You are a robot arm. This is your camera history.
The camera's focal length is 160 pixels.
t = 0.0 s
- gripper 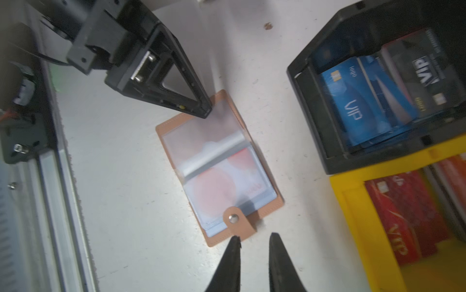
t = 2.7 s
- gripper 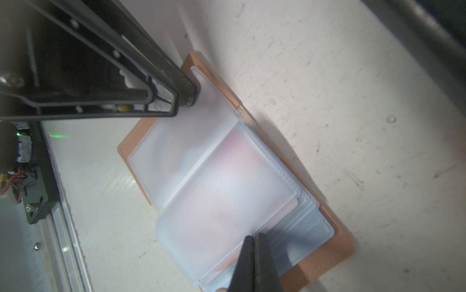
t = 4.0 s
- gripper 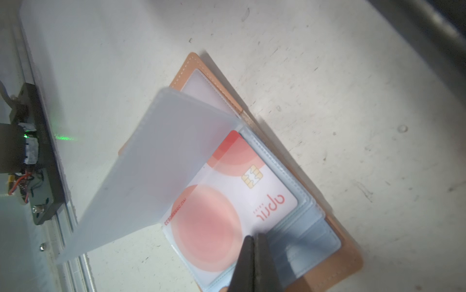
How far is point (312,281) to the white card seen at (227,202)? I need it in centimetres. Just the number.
6.0
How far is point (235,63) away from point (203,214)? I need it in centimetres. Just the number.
9.7
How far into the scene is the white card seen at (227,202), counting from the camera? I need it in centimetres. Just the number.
10.0
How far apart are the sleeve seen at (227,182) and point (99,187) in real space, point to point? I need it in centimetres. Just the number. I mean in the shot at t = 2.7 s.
15.8
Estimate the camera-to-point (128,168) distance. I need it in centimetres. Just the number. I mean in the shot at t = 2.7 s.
14.9
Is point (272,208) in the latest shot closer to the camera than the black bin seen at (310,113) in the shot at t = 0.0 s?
yes
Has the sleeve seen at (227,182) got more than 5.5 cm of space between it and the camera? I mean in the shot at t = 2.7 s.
yes
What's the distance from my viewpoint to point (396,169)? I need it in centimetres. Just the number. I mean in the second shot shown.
7.7
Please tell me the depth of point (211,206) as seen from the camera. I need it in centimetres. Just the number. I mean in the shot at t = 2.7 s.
10.5
